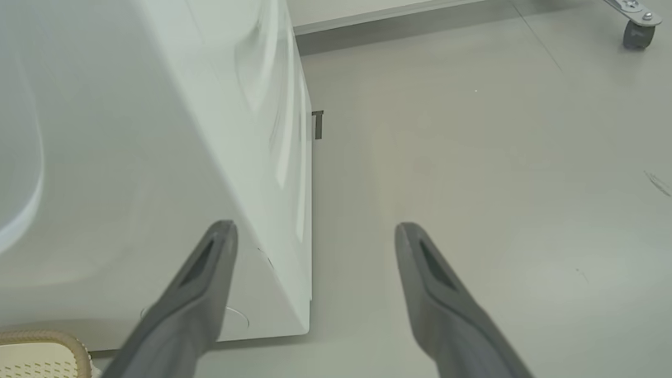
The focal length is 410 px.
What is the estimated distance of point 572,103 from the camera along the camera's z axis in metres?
0.63

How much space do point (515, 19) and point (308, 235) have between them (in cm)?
63.1

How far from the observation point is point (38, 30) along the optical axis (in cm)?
16.3

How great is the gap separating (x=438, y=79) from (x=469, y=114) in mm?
107

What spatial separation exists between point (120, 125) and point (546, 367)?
0.41 m

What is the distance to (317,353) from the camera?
0.42m

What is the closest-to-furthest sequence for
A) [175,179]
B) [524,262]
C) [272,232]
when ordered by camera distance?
[175,179] → [272,232] → [524,262]

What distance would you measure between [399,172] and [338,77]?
0.28 metres

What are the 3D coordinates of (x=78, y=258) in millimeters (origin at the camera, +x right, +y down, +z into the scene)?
(-195, 53, 290)

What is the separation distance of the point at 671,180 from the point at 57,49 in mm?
629

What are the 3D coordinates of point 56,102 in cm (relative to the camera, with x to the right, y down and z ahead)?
(-14.0, -4.3, 19.0)

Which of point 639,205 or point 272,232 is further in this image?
point 639,205

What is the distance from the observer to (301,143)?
1.748ft

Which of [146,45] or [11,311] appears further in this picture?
[11,311]

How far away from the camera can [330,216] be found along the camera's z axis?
55.0cm

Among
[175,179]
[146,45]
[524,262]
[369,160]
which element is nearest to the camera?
[146,45]

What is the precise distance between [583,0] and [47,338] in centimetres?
101.1

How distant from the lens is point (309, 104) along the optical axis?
0.67 m

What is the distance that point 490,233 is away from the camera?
49.9cm

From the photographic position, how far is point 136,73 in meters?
0.18

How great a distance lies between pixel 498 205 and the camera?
20.65 inches

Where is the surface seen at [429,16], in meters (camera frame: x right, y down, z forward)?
(0.193, -0.362, 0.875)
